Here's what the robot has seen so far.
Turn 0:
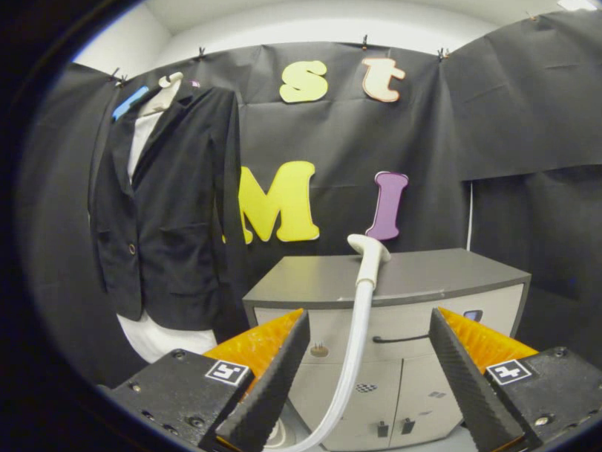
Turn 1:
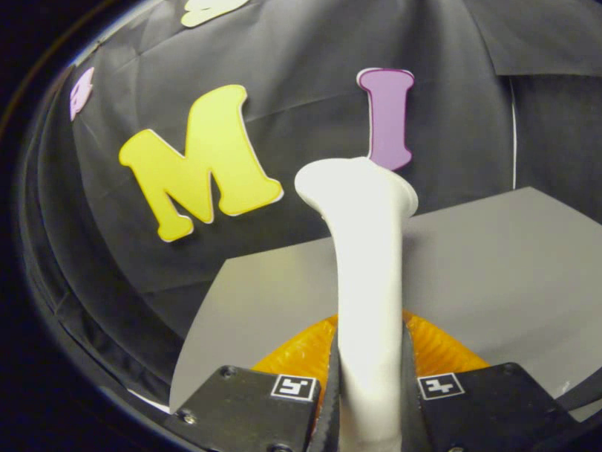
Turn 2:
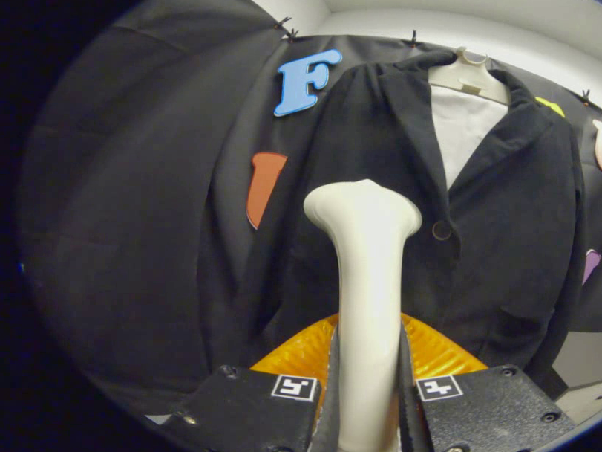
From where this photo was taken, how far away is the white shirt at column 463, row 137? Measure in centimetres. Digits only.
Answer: 22.0
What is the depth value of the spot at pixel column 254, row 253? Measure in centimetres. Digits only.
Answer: 30.2
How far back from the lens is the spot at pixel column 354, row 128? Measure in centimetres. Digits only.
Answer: 26.6
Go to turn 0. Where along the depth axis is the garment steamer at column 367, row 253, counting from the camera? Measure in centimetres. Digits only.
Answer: 45.0
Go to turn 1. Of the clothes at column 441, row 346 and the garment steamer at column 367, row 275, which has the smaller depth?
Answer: clothes
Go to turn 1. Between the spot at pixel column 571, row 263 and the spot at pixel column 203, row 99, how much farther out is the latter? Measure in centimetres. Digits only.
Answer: 30.0
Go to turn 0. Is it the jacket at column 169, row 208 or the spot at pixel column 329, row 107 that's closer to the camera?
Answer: jacket at column 169, row 208
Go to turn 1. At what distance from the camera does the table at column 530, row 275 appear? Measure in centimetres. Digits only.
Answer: 13.7
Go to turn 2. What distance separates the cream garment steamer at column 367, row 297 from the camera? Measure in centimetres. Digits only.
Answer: 11.4
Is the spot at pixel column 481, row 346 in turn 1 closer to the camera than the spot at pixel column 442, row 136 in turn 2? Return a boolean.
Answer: True
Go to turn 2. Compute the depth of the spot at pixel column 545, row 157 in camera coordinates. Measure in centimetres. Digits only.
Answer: 16.3
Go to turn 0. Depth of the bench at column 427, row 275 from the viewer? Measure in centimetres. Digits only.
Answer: 41.9
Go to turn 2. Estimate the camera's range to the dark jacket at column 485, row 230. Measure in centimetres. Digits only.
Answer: 19.0
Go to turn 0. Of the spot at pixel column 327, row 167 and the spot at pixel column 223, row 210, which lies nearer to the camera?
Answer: spot at pixel column 223, row 210
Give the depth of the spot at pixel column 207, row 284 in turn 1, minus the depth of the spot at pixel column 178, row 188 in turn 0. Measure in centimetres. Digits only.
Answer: 18.1
